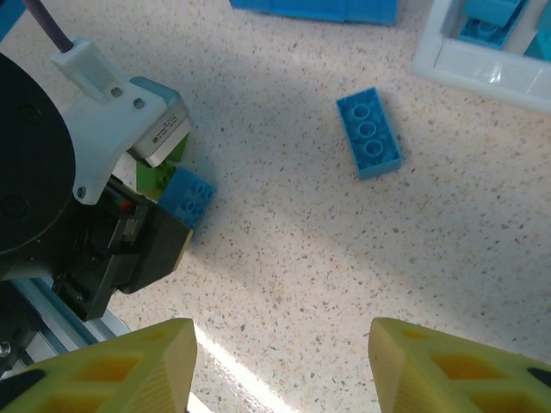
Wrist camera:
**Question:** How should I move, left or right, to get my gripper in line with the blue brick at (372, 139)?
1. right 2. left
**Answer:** 1. right

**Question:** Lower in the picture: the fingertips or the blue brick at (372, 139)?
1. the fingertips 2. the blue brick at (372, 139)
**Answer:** 1. the fingertips

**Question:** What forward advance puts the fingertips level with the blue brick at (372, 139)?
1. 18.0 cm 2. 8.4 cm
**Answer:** 1. 18.0 cm

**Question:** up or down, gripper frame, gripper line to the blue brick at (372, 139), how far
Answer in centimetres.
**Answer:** up: 0.8 cm

